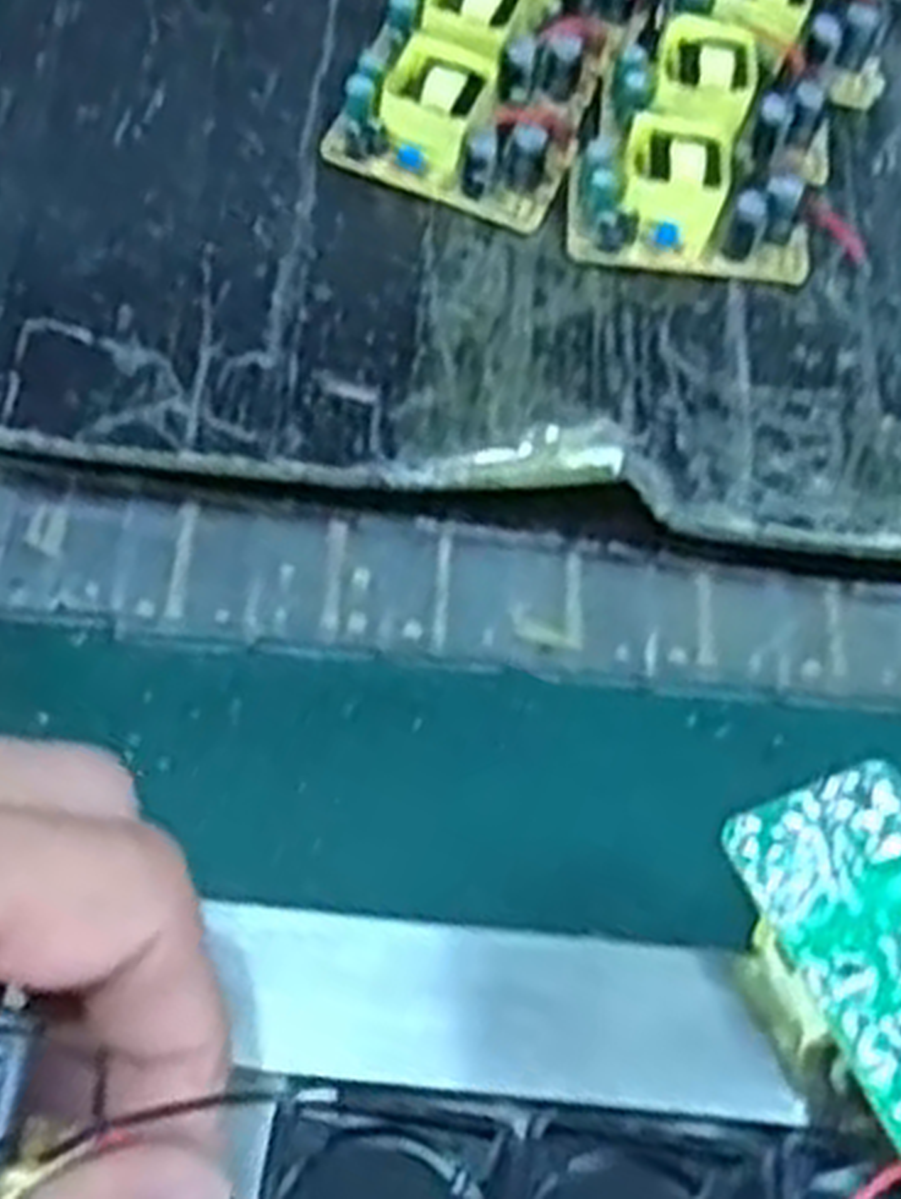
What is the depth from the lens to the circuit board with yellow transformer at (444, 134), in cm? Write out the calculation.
Opposite edges: (338, 111), (557, 190)
True size parallel to the image plane ≈ 6.4 cm
Apparent size = sqrt((557 - 338)^2 + (190 - 111)^2) = 233 px
Focal length ≈ 1600 px
Depth = focal length * true size / apparent size = 1600 * 6.4 / 233 = 43.9 cm
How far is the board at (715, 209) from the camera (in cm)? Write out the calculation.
Opposite edges: (565, 222), (866, 252)
True size parallel to the image plane ≈ 8.1 cm
Apparent size = sqrt((866 - 565)^2 + (252 - 222)^2) = 302 px
Depth = focal length * true size / apparent size = 1600 * 8.1 / 302 = 42.9 cm
